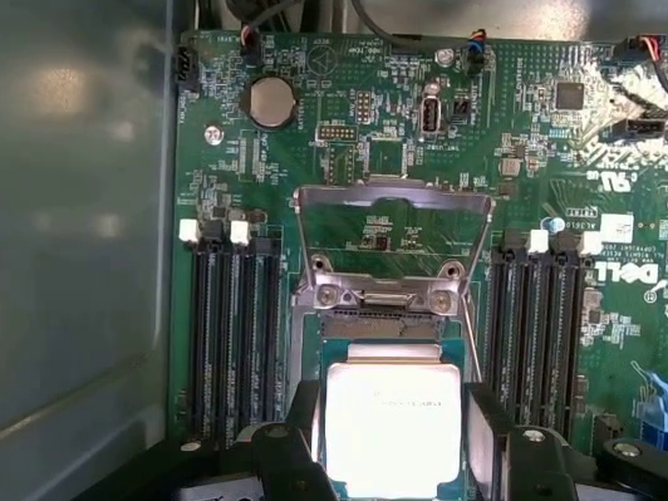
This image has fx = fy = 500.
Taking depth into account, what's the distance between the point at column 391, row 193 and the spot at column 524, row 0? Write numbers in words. Thirteen centimetres
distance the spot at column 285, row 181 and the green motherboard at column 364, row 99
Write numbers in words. Five centimetres
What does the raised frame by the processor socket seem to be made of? Shiny metal.
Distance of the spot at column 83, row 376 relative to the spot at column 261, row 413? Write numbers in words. Eight centimetres
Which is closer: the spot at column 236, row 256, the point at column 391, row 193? The point at column 391, row 193
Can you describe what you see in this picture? I'm looking down at a green Dell motherboard inside a grey metal case, with a processor near my black gripper, an open metal socket frame, and black memory slots on both sides.
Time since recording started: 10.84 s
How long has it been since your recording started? 10.84 s
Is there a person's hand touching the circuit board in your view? No, there isn't.
